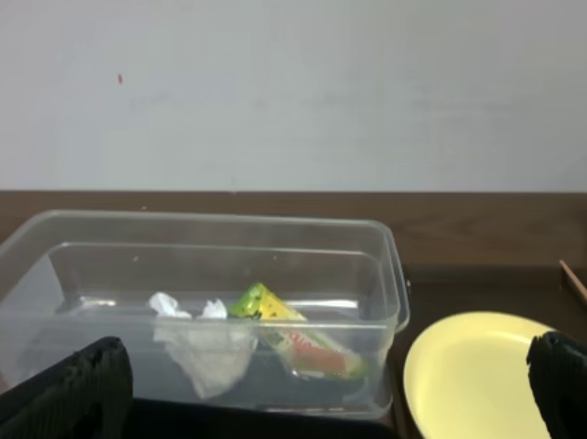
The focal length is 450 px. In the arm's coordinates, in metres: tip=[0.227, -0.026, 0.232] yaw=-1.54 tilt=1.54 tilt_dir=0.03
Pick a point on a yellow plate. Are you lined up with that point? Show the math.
Yellow plate: at (465, 371)
Going straight down, the gripper lands: below the picture
Error right in the picture ~ 0.139 m
Error up in the picture ~ 0.204 m
Picture right, in the arm's axes = (cos(yaw), sin(yaw)) = (cos(-1.54), sin(-1.54)) = (0.031, -1.000)
Picture up, in the arm's axes = (-sin(yaw), cos(yaw)) = (1.000, 0.031)
Move = error right * picture right + error up * picture up = 0.139 * (0.031, -1.000) + 0.204 * (1.000, 0.031) = (0.208, -0.133) m
Target = tip + move = (0.227, -0.026) + (0.208, -0.133) = (0.435, -0.159) m
Distance to move = sqrt(0.208**2 + (-0.133)**2) = 0.247 m
Lined up (within 0.02 m)? 0.247 >= 0.02, so no
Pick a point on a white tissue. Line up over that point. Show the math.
White tissue: at (210, 352)
Going straight down, the gripper lands: below the picture
Error right in the picture ~ -0.069 m
Error up in the picture ~ 0.158 m
Picture right, in the arm's axes = (cos(yaw), sin(yaw)) = (cos(-1.54), sin(-1.54)) = (0.031, -1.000)
Picture up, in the arm's axes = (-sin(yaw), cos(yaw)) = (1.000, 0.031)
Move = error right * picture right + error up * picture up = -0.069 * (0.031, -1.000) + 0.158 * (1.000, 0.031) = (0.156, 0.074) m
Target = tip + move = (0.227, -0.026) + (0.156, 0.074) = (0.383, 0.048) m
Distance to move = sqrt(0.156**2 + 0.074**2) = 0.173 m
Already lined up (within 0.02 m)? 0.173 >= 0.02, so no
